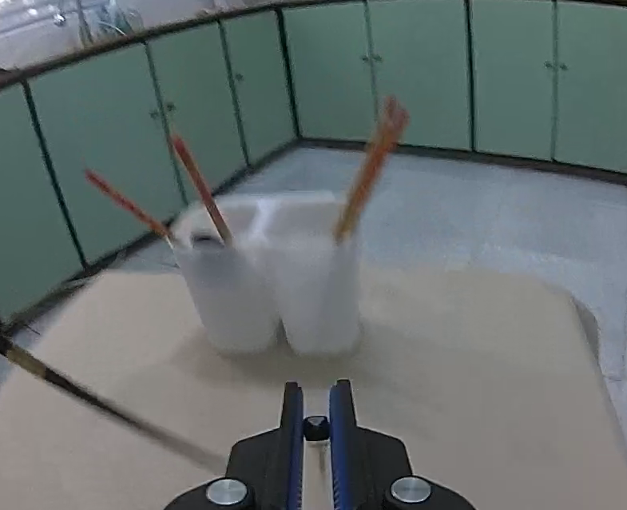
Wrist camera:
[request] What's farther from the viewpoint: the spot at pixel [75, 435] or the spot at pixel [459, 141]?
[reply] The spot at pixel [459, 141].
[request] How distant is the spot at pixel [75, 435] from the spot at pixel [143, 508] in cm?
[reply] 10.7 cm.
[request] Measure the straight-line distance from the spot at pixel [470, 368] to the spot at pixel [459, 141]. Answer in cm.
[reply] 187.4 cm.
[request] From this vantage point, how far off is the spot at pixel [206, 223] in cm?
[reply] 40.7 cm.
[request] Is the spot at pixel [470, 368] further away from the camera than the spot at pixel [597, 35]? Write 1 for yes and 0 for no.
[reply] 0
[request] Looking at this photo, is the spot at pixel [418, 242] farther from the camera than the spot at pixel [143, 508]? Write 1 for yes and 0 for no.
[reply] 1
